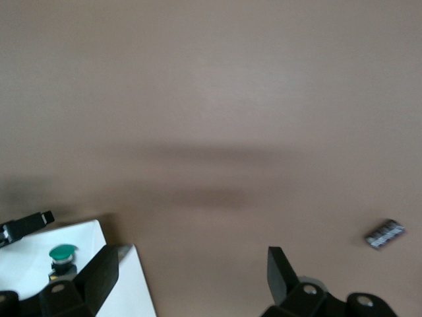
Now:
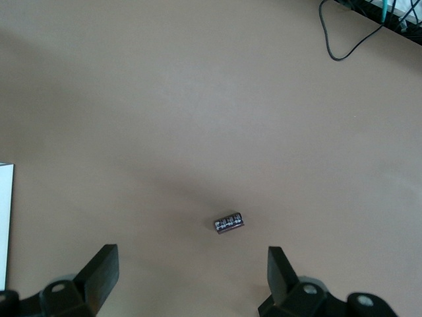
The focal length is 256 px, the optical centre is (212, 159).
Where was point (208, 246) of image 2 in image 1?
[364, 265]
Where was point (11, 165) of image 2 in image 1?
[133, 246]
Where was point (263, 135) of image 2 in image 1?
[393, 122]
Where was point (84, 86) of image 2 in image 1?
[175, 142]
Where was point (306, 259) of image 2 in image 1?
out of view
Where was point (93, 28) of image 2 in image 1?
[163, 78]
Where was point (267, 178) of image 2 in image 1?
[413, 169]
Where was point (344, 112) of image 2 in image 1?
out of view
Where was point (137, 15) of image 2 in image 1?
[203, 44]
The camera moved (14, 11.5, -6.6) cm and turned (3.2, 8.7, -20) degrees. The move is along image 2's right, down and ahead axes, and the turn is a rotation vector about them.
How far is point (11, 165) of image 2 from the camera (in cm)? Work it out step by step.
In image 1: (133, 246)
Lens distortion: small
Without the rotation = (133, 246) rotated by (-3.2, -8.7, 20) degrees = (56, 226)
Parallax in y = 226 - 165 = 61 px
Pixels from centre = 226 - 159 = 67 px
Depth = (focal length × move down - pixels from centre × move ahead) / parallax = (256 × 11.5 - 67 × (-6.6)) / 61 = (2944 - (-442.2)) / 61 = 3386.2 / 61 = 55.5 cm
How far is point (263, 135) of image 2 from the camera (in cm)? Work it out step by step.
In image 1: (393, 122)
Lens distortion: small
Without the rotation = (393, 122) rotated by (-3.2, -8.7, 20) degrees = (340, 191)
Parallax in x = 340 - 263 = 77 px
Pixels from centre = 340 - 212 = 128 px
Depth = (focal length × move right - pixels from centre × move ahead) / parallax = (256 × 14 - 128 × (-6.6)) / 77 = (3584 - (-844.8)) / 77 = 4428.8 / 77 = 57.5 cm
